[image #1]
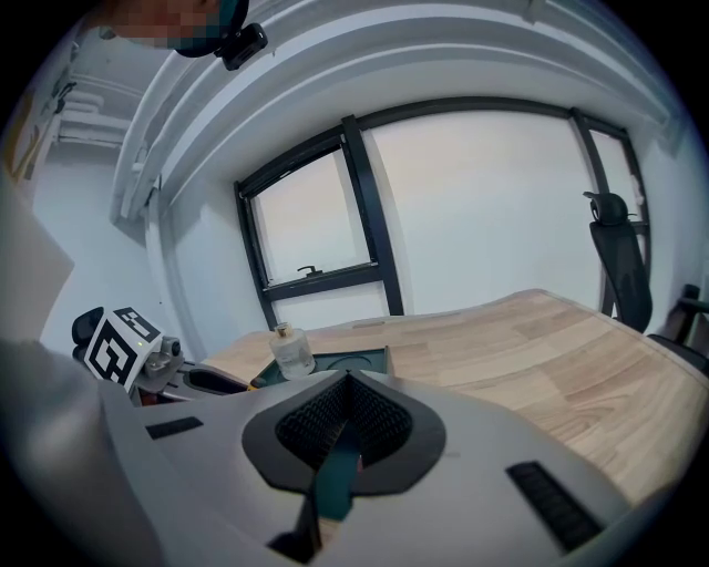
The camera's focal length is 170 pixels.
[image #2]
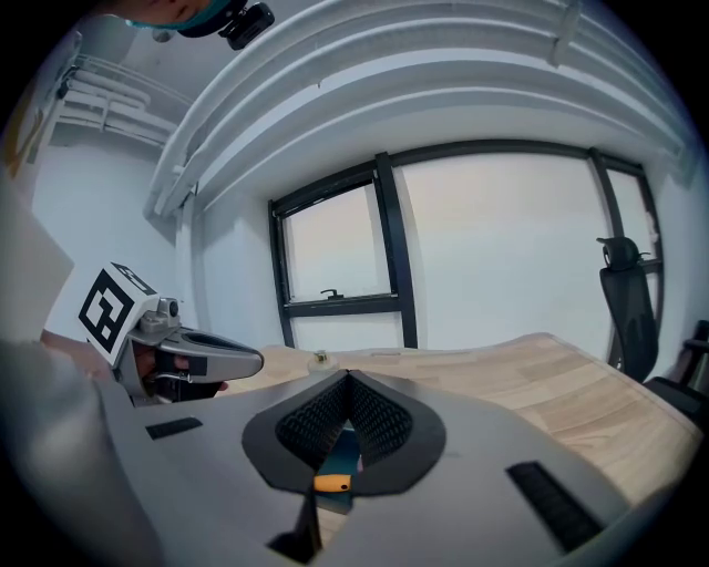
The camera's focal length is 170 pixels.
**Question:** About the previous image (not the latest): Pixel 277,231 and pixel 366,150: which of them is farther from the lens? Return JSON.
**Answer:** {"result": "pixel 277,231"}

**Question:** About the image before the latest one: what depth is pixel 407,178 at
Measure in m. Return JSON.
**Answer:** {"result_m": 0.74}

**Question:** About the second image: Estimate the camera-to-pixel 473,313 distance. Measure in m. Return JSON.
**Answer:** {"result_m": 0.78}

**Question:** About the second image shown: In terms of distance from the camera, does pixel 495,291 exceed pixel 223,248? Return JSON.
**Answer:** {"result": false}

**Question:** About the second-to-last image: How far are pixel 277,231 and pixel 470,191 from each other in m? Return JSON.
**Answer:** {"result_m": 1.13}

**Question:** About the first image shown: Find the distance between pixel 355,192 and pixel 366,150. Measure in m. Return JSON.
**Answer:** {"result_m": 0.23}

